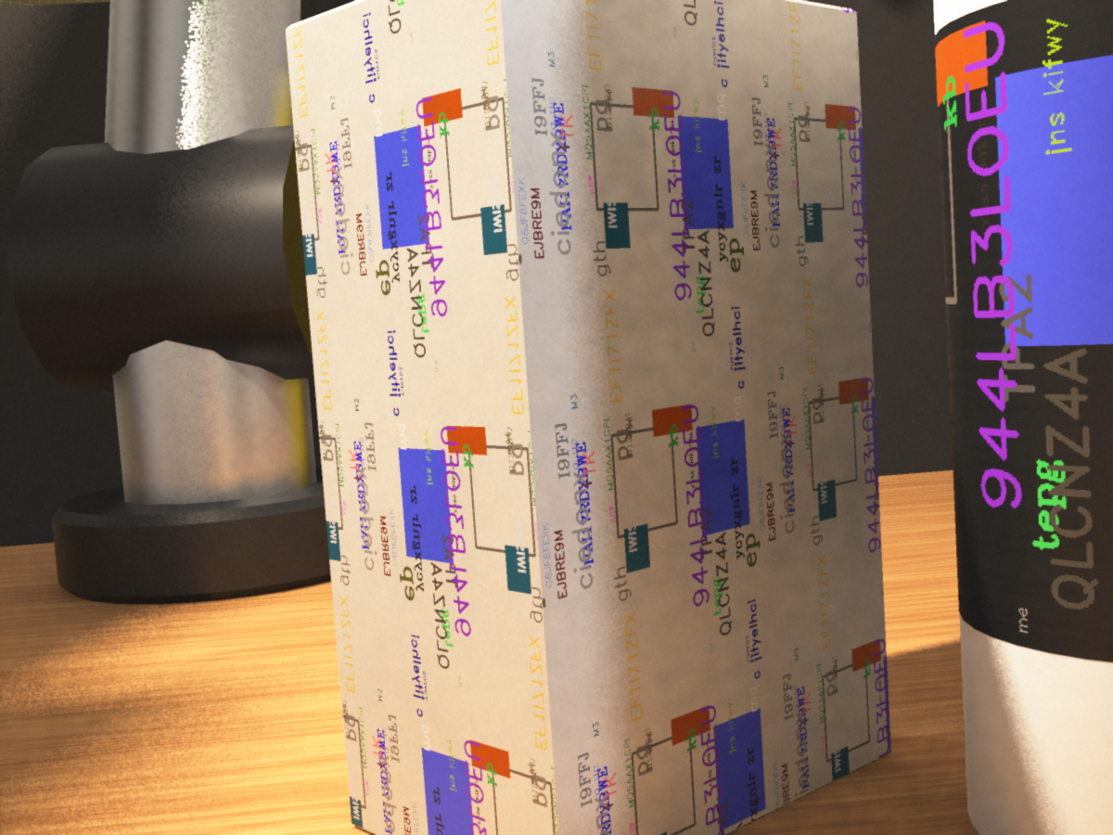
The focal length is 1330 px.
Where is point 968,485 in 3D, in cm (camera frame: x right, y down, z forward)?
(7.5, 1.2, 24.3)

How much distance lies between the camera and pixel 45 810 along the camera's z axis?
0.973 ft

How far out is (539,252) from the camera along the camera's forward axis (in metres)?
0.221

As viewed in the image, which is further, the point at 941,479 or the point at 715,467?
the point at 941,479

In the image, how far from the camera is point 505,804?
0.236m

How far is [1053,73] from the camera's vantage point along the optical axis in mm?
215

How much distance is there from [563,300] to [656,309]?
0.076 feet

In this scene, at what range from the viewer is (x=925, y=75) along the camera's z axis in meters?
0.986

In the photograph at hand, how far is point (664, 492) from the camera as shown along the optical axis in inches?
9.56

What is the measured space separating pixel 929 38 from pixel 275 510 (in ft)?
2.249

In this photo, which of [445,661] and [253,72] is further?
[253,72]

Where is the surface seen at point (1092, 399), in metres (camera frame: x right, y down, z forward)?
(0.087, -0.003, 0.216)

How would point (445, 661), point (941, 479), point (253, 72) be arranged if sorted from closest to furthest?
point (445, 661) → point (253, 72) → point (941, 479)

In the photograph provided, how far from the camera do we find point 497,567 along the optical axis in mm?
230

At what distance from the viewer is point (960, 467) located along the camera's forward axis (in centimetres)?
24.7

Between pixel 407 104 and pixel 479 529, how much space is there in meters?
0.076

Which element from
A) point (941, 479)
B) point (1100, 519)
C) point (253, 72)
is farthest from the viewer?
point (941, 479)

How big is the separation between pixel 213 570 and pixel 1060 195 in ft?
1.219

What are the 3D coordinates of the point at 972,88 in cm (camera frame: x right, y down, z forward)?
(7.2, -5.7, 23.0)

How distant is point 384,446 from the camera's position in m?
0.251

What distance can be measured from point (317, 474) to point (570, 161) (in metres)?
0.398

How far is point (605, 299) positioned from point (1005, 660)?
0.096 m
